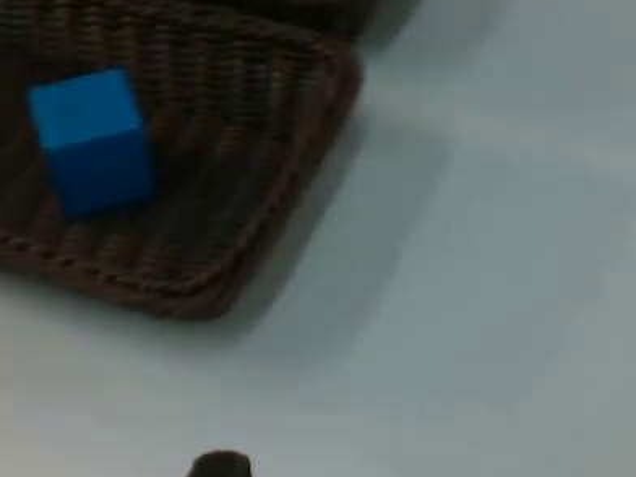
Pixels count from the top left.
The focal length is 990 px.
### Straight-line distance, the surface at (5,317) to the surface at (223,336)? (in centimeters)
~11.0 cm

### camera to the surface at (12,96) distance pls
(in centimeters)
~58.2 cm

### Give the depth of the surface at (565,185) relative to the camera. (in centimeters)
~53.9 cm

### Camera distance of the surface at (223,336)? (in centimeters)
~47.8 cm

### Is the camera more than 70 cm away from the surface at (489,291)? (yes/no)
no

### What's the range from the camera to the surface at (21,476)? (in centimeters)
~43.2 cm

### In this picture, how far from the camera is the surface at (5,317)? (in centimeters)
~49.0 cm

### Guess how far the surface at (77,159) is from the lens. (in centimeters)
~48.7 cm

